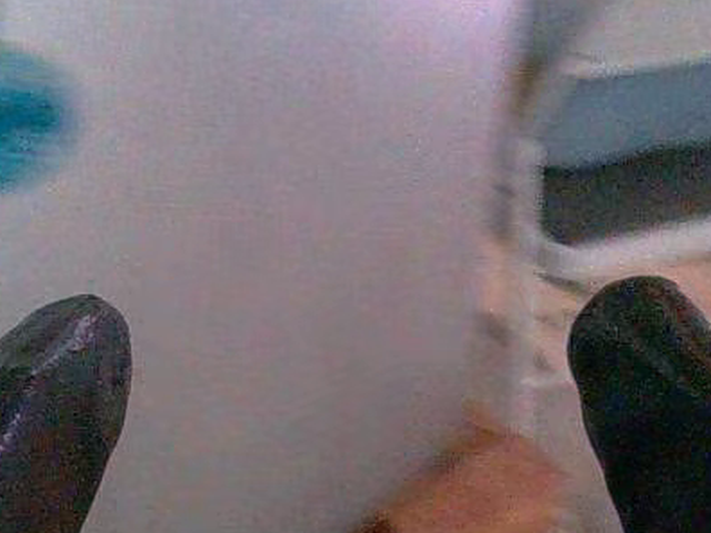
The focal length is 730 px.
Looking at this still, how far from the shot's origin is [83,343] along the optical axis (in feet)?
0.29

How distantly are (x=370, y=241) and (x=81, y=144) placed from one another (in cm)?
23.2

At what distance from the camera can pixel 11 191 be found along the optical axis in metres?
0.30

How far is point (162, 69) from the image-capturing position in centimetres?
32.9

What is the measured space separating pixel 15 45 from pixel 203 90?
95mm

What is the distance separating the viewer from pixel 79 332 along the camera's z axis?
90 millimetres

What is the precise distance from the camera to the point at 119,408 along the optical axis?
3.92 inches

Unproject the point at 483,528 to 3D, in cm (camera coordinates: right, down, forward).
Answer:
(13.1, 26.9, 74.9)

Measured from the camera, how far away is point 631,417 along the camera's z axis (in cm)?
9.0

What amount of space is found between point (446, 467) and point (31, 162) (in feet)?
1.96

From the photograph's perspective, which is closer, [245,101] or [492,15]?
[245,101]

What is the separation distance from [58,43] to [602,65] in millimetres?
574

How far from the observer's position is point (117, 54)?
30.9cm

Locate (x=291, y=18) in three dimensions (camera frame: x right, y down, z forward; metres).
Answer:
(-0.033, -0.125, 0.372)

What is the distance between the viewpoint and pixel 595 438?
0.10 m

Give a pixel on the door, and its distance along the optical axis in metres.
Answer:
(254, 235), 0.419 metres

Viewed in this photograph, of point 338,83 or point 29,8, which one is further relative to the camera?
point 338,83
